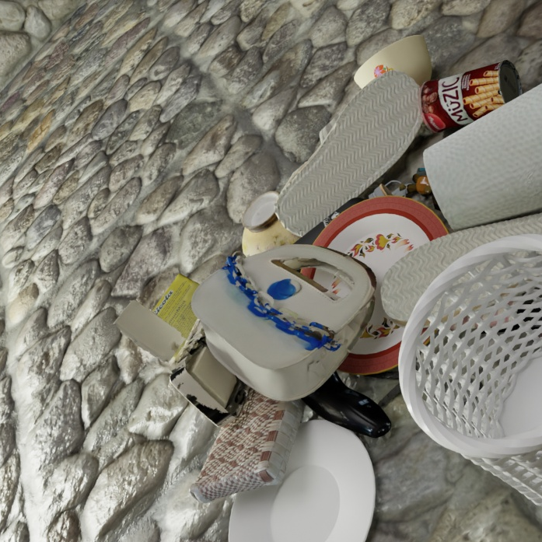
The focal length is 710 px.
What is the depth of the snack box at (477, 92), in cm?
95.1
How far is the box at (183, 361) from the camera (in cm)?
89.0
